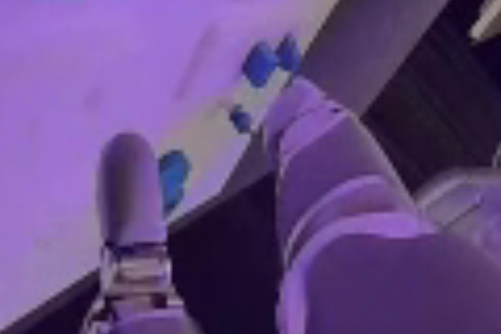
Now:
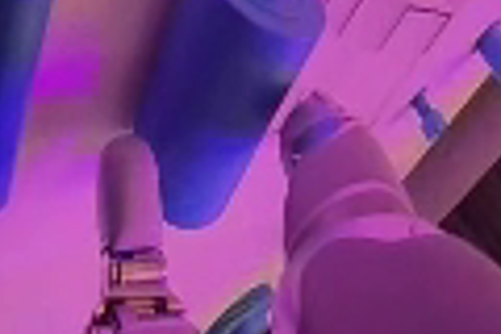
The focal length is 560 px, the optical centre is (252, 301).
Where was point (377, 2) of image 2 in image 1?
out of view
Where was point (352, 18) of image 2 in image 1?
out of view
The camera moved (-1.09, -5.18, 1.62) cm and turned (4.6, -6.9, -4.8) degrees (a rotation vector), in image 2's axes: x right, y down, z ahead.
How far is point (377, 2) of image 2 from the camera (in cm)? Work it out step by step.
Match in image 1: out of view, so can't triangulate
Depth ≈ 16.3 cm
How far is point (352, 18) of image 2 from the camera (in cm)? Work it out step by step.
Match in image 1: out of view, so can't triangulate
Depth ≈ 16.3 cm
